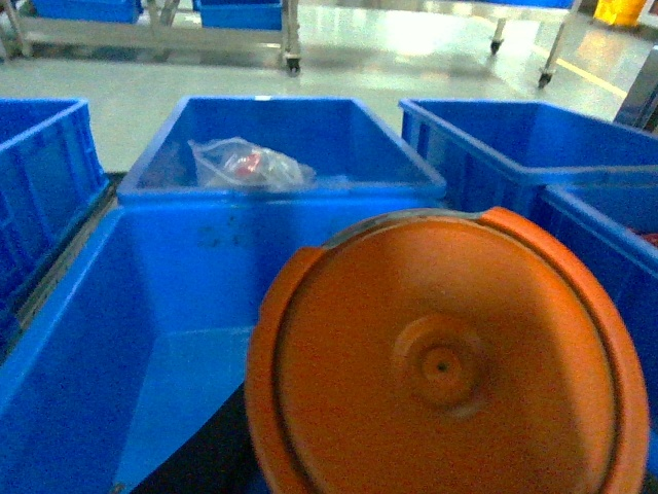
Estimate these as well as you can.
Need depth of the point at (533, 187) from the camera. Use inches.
Roughly 19.9 in.
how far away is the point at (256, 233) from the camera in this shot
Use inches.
Roughly 16.6 in.
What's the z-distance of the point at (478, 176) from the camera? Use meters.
Roughly 0.602 m.
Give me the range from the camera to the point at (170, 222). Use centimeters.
Roughly 40.0 cm.
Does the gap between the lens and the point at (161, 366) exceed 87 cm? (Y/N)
N.
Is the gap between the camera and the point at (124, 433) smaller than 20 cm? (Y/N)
N.
